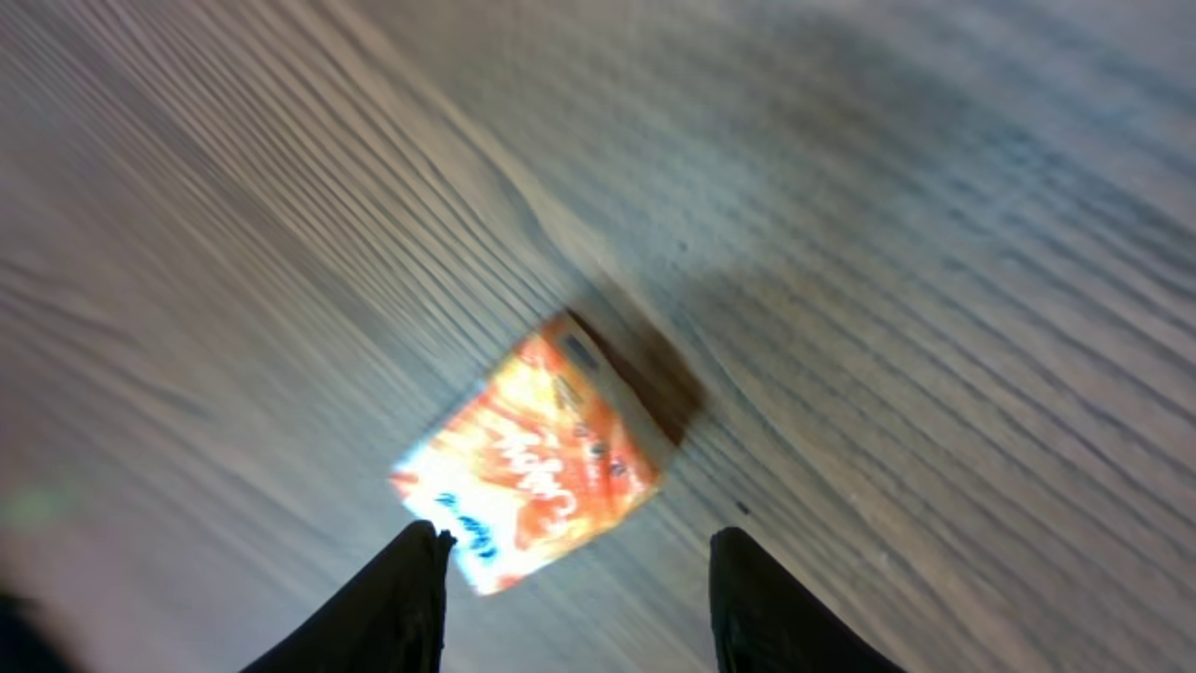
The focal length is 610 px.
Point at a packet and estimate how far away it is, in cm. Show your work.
Pixel: (529, 475)
Edges: (450, 530), (627, 386)
Size in the image = √((627 - 450)² + (530 - 386)²) = 228 px
True size ≈ 6.9 cm
Distance from the camera = focal length · true size / size in the image = 610 · 6.9 / 228 = 18.5 cm
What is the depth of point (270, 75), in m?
0.19
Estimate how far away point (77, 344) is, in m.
0.26
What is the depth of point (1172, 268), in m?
0.13
